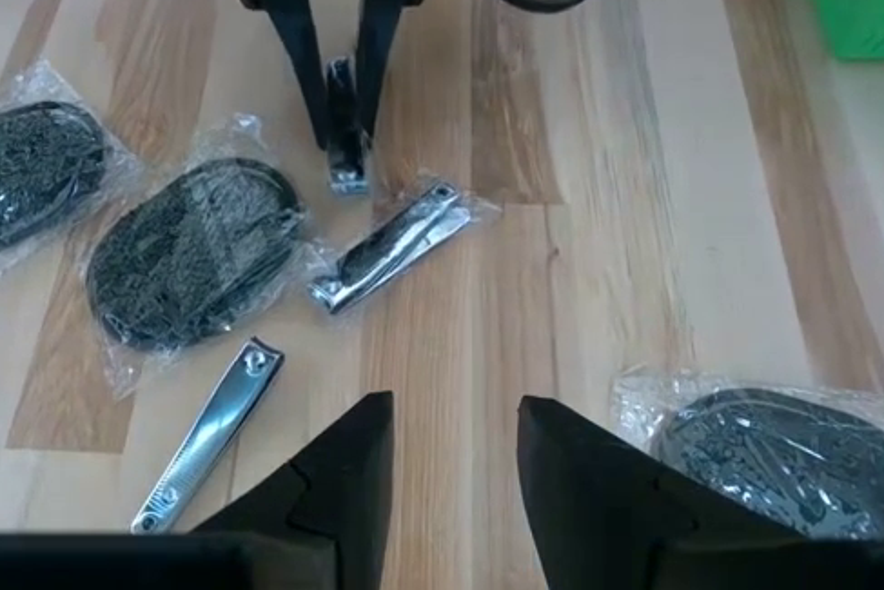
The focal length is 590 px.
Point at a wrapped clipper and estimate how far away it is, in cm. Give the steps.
Position in the image: (387, 247)
Endpoints: (309, 289), (465, 193)
Apparent span = √((465 − 309)² + (289 − 193)²) = 183 px
Real span ≈ 8.1 cm
Depth = focal length × real span ÷ apparent span = 590 × 8.1 ÷ 183 = 26.1 cm
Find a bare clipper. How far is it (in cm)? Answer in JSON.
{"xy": [209, 436], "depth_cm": 21.4}
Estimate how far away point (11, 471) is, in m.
0.220
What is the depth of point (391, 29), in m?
0.237
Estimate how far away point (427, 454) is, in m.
0.220
